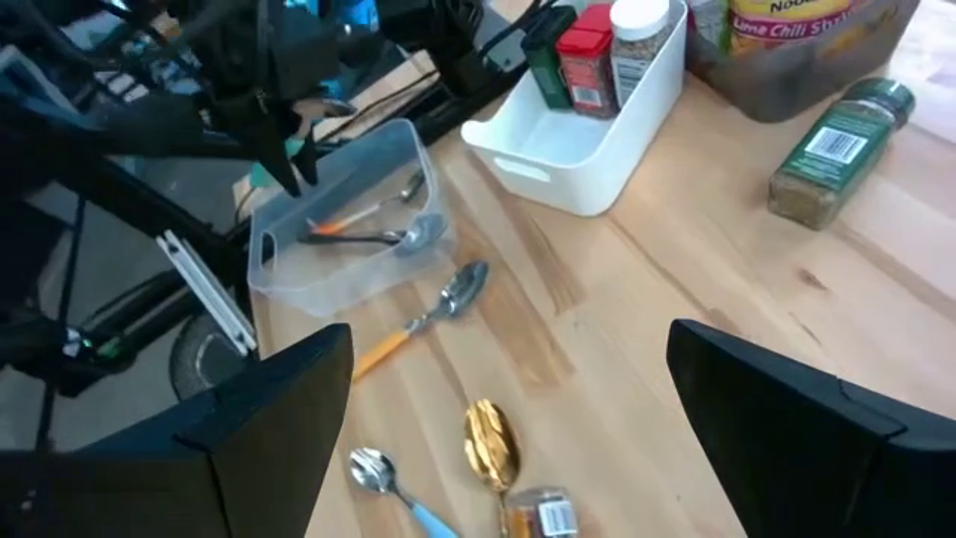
If the handle at x=396, y=338 were picked up and set down at the green-lidded spice jar at x=825, y=169, it would have traveled across the image to the right.
In this shot, the vertical image direction of the green-lidded spice jar at x=825, y=169 with respect to the handle at x=396, y=338 is up.
